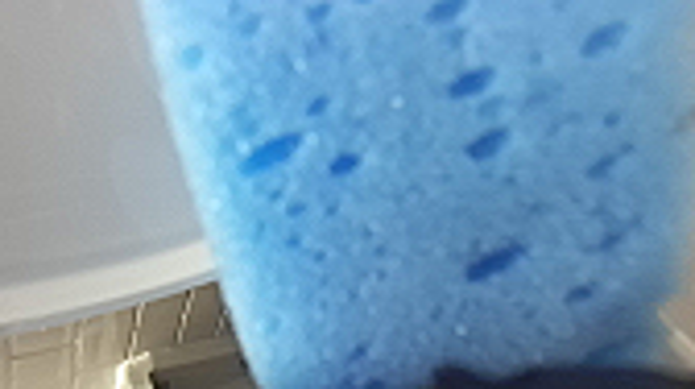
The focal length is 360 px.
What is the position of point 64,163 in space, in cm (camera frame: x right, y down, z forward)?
(-10.6, -1.3, 14.0)

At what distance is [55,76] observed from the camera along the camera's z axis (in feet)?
0.428

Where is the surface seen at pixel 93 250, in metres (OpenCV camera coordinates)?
(-0.103, 0.022, 0.151)

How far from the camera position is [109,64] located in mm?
137

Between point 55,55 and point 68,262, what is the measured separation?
81mm

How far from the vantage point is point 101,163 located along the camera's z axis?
0.476 feet

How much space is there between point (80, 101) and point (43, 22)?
0.090 feet

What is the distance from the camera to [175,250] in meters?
0.163

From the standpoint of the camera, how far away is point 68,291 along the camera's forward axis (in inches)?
5.78

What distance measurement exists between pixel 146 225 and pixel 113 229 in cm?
1.3

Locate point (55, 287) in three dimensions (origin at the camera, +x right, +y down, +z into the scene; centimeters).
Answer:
(-11.5, 3.7, 14.6)

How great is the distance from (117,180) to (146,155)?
0.050 feet

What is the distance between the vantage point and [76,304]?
146 mm

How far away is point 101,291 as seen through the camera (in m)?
0.150

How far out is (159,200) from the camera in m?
0.157

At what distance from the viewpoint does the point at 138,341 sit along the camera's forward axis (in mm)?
637

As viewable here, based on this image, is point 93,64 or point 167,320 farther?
point 167,320

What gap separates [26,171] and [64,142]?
1.7cm

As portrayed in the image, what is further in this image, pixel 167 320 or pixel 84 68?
pixel 167 320

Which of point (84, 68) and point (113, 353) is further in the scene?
point (113, 353)
